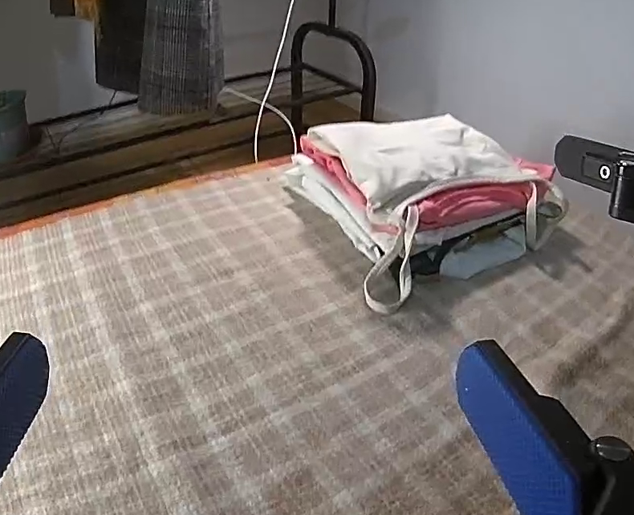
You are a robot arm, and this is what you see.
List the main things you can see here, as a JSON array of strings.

["stack of folded fabric items", "checked cloth cover", "blue and black gripper fingers", "black metal rack", "hanging dark and grey cloths", "white cable", "green container", "plain wall"]

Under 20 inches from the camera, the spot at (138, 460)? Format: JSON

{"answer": true}

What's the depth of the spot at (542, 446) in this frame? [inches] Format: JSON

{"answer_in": 3.1}

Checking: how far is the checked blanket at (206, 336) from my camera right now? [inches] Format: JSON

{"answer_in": 16.6}

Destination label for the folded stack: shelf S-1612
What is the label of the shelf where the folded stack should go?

S-1612

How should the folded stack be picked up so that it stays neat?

Support it from underneath and keep it level.

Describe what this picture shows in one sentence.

A stack of folded cloth items sits on a checked cover, with blue-padded gripper fingers in the foreground and a black metal rack behind.

